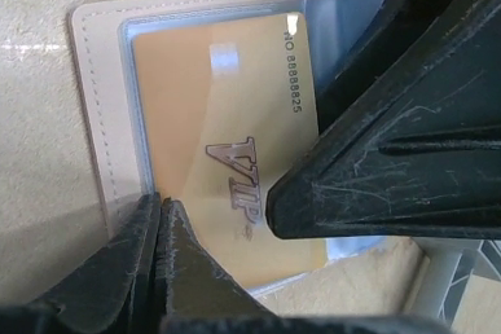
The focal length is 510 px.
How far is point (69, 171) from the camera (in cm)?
13.9
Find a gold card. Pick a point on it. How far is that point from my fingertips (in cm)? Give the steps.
Where the fingertips would meet: at (160, 210), depth ≈ 14.8 cm
Gold card: at (227, 91), depth ≈ 15.1 cm
Forward = object depth − fingertip depth = 15.1 − 14.8 = 0.3 cm
Right of the fingertips ≈ 2.0 cm
Down from the fingertips ≈ -3.5 cm
Straight-line distance = √(forward² + right² + down²) = √(0.3² + 2.0² + (-3.5)²) = 4.0 cm
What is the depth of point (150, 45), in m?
0.145
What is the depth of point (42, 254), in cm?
13.5
